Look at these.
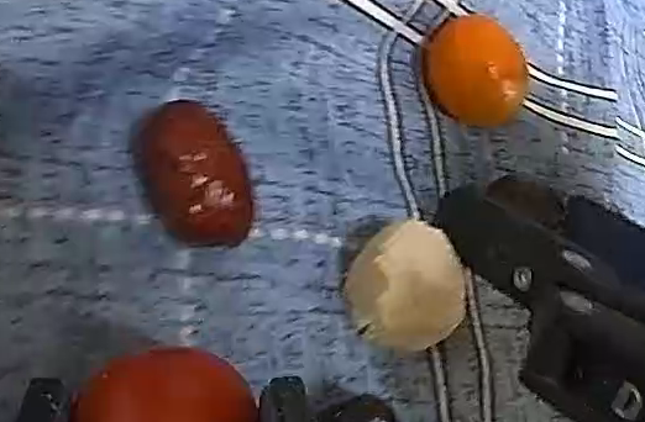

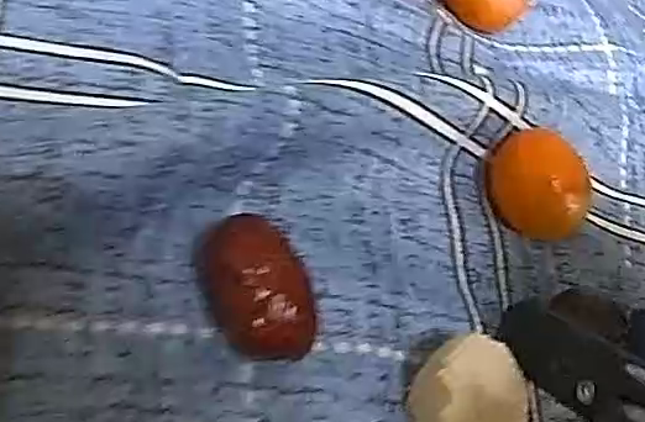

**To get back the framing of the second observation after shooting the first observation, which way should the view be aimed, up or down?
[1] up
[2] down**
1

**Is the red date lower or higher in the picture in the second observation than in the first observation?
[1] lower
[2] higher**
1

